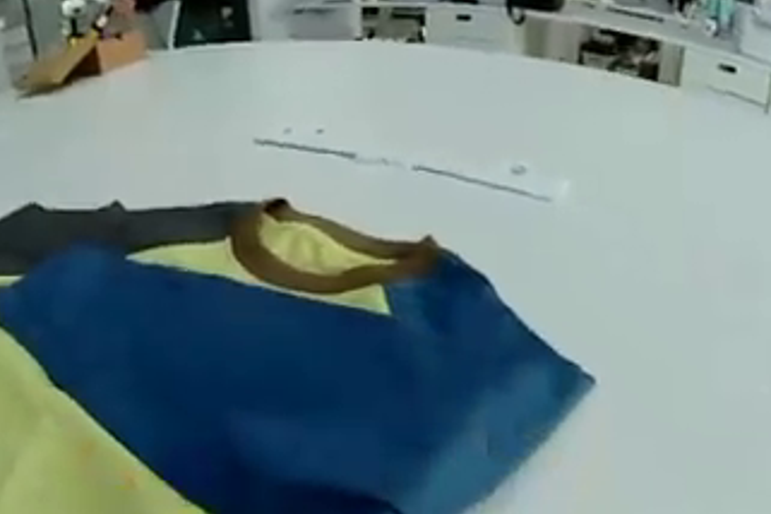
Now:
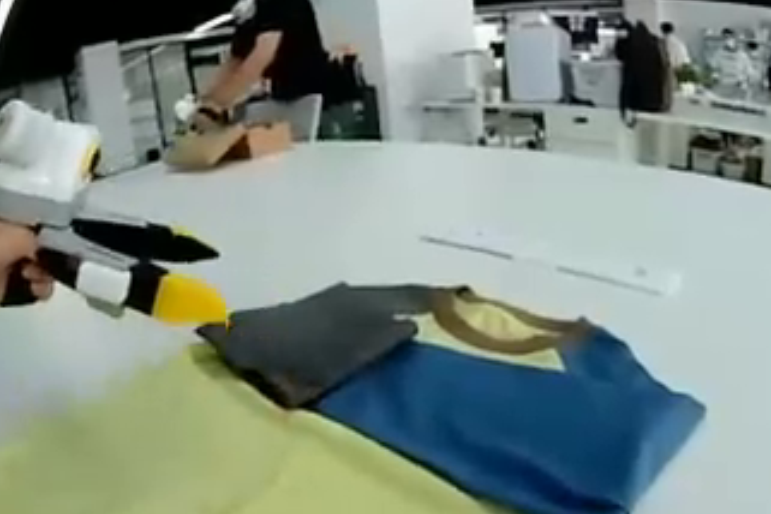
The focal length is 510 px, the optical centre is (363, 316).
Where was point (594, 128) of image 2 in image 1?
[478, 26]
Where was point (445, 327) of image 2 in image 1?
[240, 258]
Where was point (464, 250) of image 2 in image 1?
[300, 152]
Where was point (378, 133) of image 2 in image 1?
[247, 37]
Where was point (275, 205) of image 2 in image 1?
[103, 123]
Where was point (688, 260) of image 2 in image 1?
[576, 159]
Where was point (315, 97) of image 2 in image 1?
[173, 3]
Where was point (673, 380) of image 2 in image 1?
[554, 323]
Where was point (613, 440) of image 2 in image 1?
[454, 433]
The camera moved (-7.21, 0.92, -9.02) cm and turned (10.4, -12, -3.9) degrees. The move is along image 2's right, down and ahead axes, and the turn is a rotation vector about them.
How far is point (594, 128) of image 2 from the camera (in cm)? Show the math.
In image 1: (478, 26)
Lens distortion: too large to triangulate
Depth ≈ 204.2 cm
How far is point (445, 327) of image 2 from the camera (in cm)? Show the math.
In image 1: (240, 258)
Lens distortion: small
Corrected for the turn = (240, 258) rotated by (-10.4, 12, 3.9) degrees = (351, 347)
Disparity in x = 351 - 445 = -94 px
Pixels from centre = 351 - 363 = -12 px
Depth = (focal length · move right - pixels from centre · move ahead) / disparity = (510 · (-7.21) - (-12) · (-9.02)) / (-94) = (-3677.1 - 108.24) / (-94) = -3785.34 / (-94) = 40.3 cm
